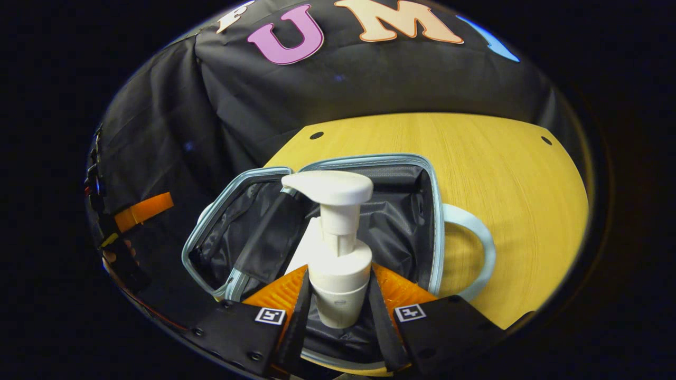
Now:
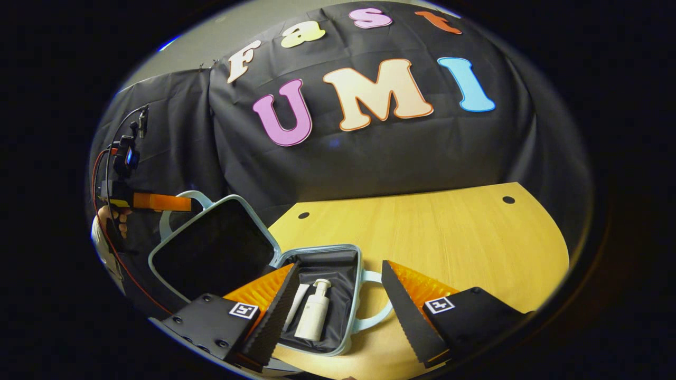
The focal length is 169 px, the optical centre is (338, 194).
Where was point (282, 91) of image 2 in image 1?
[284, 16]
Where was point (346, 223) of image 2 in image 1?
[376, 139]
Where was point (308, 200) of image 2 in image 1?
[319, 121]
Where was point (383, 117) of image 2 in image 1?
[411, 34]
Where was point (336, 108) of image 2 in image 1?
[353, 25]
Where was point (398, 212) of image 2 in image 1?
[438, 129]
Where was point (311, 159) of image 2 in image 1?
[323, 72]
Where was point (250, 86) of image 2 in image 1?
[243, 26]
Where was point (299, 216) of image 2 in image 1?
[310, 137]
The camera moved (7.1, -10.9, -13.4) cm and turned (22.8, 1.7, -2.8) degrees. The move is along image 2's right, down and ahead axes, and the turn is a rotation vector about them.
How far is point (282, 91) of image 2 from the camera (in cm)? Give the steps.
Match in image 1: (284, 16)
Lens distortion: too large to triangulate
Depth by eye ≈ 61.5 cm
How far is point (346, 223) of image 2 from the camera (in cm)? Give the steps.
Match in image 1: (376, 139)
Lens distortion: too large to triangulate
Depth by eye ≈ 63.7 cm
